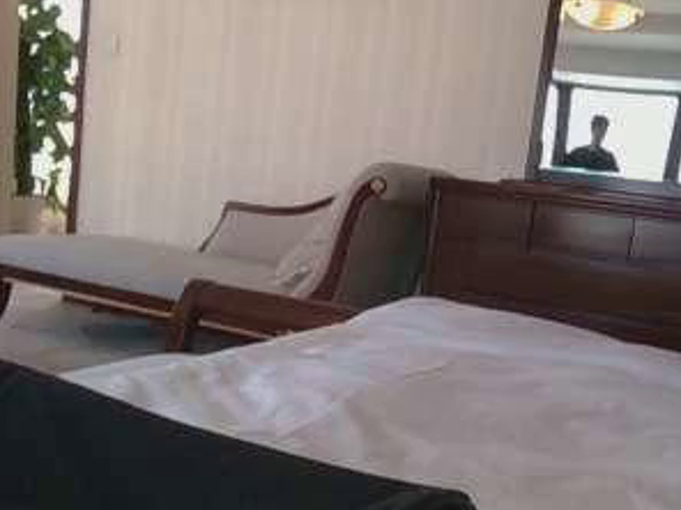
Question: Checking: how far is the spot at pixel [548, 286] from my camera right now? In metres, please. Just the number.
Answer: 3.151

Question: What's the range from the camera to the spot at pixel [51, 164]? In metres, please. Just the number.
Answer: 5.076

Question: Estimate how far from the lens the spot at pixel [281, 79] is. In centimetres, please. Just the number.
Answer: 419.5

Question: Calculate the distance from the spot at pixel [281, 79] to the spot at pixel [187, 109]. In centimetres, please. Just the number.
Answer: 53.0

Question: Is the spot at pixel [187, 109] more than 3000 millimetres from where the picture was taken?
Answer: Yes.

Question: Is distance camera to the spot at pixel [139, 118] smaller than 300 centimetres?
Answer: No.

